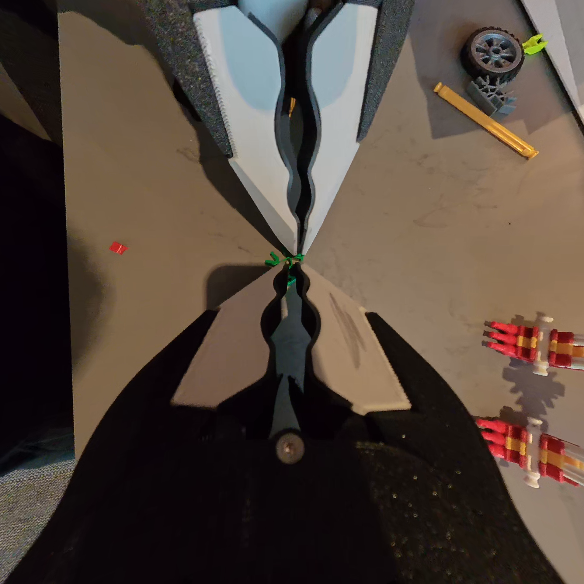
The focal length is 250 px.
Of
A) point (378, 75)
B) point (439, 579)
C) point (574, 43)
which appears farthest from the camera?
point (574, 43)

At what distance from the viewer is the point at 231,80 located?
87 mm

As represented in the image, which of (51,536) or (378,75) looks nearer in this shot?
(51,536)

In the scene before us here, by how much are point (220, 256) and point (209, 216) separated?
0.03 metres

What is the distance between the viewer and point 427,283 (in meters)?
0.16

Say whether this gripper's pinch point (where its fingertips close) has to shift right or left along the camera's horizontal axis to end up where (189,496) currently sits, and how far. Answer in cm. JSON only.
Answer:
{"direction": "left", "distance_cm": 1.9}

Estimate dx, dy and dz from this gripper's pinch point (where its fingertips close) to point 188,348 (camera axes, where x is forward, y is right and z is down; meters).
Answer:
(-0.073, -0.034, 0.033)

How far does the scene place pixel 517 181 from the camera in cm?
17.5

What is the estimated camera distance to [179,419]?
0.198 feet

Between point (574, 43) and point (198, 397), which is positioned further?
point (574, 43)

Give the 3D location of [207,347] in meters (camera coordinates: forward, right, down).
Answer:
(0.080, -0.028, 0.018)

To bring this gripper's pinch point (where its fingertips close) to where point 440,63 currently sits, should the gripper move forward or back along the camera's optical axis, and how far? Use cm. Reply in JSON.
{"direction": "forward", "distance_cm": 3.7}

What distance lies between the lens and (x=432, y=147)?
0.18m

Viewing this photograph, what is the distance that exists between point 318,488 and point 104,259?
0.18 m

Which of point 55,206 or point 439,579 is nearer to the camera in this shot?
point 439,579

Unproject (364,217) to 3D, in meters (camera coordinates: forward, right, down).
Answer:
(0.168, 0.050, -0.051)

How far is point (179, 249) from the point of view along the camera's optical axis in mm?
161

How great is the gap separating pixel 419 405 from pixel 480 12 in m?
0.31

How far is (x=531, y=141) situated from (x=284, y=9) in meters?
0.20

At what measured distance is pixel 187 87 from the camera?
0.09 meters

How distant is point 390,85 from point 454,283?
6.18 inches

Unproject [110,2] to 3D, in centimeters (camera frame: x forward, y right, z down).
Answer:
(19.2, -14.2, -22.7)

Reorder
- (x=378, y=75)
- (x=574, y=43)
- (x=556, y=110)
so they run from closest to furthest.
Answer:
(x=378, y=75) → (x=574, y=43) → (x=556, y=110)

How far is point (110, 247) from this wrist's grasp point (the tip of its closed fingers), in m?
0.12

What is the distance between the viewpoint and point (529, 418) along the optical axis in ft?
0.44

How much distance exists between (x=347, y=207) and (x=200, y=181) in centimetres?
10.4

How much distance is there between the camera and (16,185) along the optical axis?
182 millimetres
